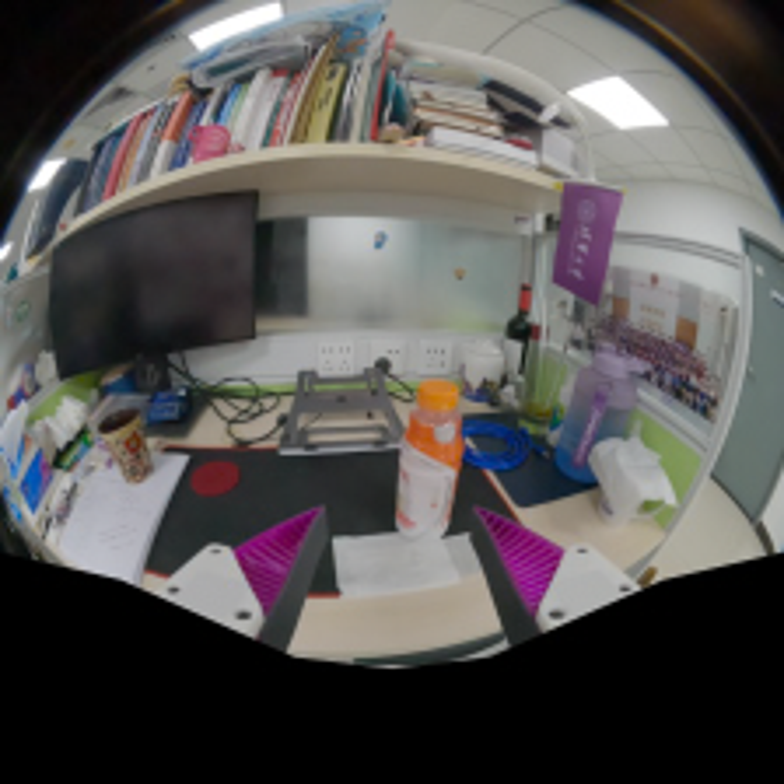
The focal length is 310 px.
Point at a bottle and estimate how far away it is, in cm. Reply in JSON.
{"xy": [432, 449], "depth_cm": 27.7}
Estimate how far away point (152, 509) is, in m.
0.31
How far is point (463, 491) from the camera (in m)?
0.43
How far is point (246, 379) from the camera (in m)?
0.66
